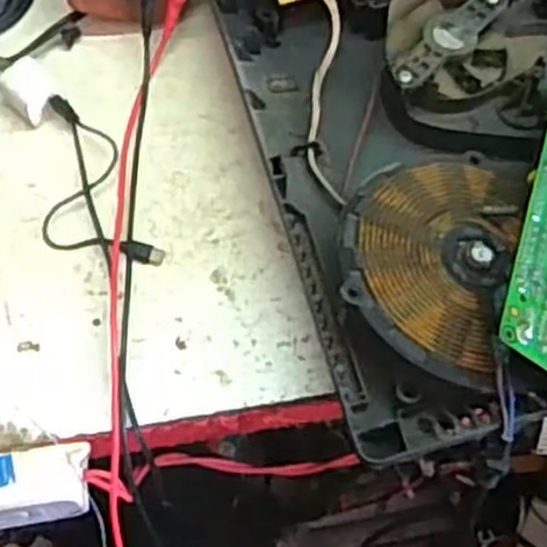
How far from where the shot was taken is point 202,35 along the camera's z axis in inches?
22.81

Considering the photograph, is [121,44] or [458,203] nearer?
[458,203]

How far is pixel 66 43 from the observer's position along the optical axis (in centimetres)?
57.3

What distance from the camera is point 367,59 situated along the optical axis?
556 millimetres

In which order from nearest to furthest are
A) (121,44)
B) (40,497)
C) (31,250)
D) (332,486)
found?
(40,497) → (31,250) → (121,44) → (332,486)

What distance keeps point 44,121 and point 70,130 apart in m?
0.018

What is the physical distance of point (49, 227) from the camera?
0.519 metres

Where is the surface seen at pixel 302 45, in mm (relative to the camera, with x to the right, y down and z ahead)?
(19, -145, 560)

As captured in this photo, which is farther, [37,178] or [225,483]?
[225,483]

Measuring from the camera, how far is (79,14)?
570 millimetres

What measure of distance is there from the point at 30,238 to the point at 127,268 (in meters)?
0.064

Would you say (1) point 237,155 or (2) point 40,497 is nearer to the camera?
(2) point 40,497

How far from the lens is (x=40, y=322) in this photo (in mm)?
495

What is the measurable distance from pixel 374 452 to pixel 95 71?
0.305m

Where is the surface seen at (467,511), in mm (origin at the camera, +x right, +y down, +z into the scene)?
(206, 253, 938)

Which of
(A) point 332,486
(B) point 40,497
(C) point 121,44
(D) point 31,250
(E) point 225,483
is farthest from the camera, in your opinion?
(A) point 332,486

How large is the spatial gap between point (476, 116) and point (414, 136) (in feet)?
0.138

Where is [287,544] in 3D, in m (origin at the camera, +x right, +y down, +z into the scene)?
(0.016, 0.311, 1.021)

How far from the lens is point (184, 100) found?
55.9 centimetres

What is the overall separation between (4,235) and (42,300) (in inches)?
1.95

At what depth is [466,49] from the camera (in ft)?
1.744

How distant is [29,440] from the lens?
18.39 inches

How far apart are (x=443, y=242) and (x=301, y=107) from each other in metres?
0.135
